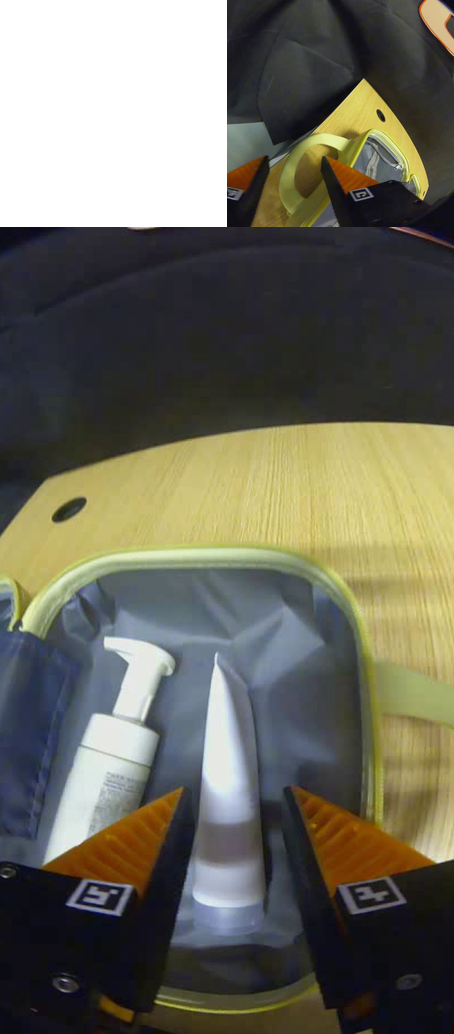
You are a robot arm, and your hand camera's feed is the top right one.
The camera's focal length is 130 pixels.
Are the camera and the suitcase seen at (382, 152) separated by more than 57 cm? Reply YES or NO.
NO
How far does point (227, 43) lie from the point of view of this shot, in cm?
22.0 cm
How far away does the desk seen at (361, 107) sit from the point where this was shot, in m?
0.399 m
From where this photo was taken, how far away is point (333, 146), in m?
0.211 m
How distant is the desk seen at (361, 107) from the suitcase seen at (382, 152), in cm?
16.2 cm
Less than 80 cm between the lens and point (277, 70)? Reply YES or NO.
YES
